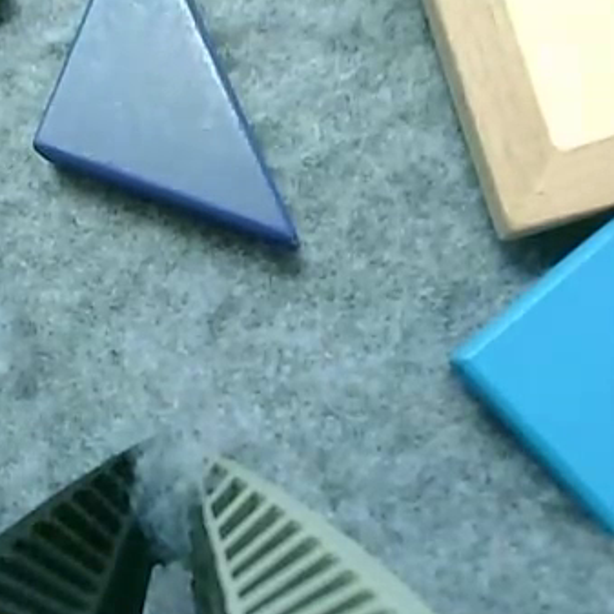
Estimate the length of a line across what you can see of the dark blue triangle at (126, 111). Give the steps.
Actual size ≈ 3.2 cm
Endpoints: (38, 152), (221, 69)
Size in the image = √((221 - 38)² + (152 - 69)²) = 201 px
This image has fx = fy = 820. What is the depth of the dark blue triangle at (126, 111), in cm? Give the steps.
Distance from the camera = focal length × actual size / size in the image = 820 × 3.2 / 201 = 13.1 cm
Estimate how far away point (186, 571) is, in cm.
12.8
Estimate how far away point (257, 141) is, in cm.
13.7
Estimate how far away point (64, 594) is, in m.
0.098
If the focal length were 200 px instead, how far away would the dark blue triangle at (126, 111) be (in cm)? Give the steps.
Distance from the camera = focal length × actual size / size in the image = 200 × 3.2 / 201 = 3.2 cm
